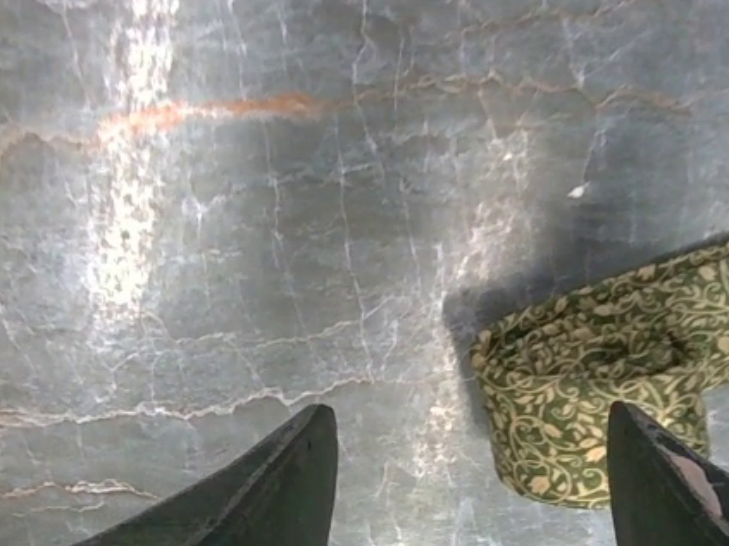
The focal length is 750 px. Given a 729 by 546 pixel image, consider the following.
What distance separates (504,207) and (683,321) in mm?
68

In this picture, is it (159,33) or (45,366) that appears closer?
(159,33)

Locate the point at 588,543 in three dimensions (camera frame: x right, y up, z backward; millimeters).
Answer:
(82, -100, -259)

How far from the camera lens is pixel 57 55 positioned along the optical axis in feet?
0.648

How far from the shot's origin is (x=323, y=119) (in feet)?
0.680

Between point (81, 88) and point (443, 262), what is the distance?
0.104m

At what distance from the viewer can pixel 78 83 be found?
20.0 centimetres

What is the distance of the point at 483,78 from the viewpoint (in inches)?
8.16

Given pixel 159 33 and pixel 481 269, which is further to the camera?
pixel 481 269

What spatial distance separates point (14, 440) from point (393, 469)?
0.363 ft

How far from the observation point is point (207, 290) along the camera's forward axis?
21.8 centimetres

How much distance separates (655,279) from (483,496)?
94mm

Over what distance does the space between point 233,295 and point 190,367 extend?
2.6 cm

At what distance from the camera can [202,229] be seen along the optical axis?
21.3 centimetres

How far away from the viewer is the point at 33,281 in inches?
8.38

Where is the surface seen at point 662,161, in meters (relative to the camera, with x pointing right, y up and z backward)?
(0.091, 0.034, -0.219)

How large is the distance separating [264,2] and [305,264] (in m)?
0.069

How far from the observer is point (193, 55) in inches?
7.86

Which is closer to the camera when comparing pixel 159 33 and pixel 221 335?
pixel 159 33

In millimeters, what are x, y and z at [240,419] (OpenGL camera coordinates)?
(-37, -45, -231)

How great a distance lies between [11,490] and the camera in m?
0.230
